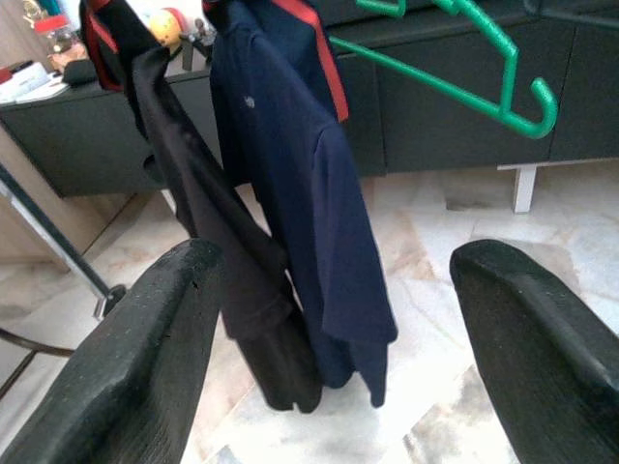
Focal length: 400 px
Check: the point at (380, 159) nearer than 20 inches to camera?
Answer:
nope
From the camera's viewpoint, is the point at (61, 49) closer in than the point at (157, 281)?
Answer:
nope
How far from the camera would you say the point at (344, 159) is? Round it.
Answer:
~11 inches
How far is the point at (129, 43) from where the picture was taken? Round it.
Answer:
~14 inches
How much is the distance from the point at (309, 381) to the point at (344, 159)? Round it.
Answer:
~19 inches
What's the distance to the point at (309, 381) from the camera position? Round it.
Answer:
~26 inches
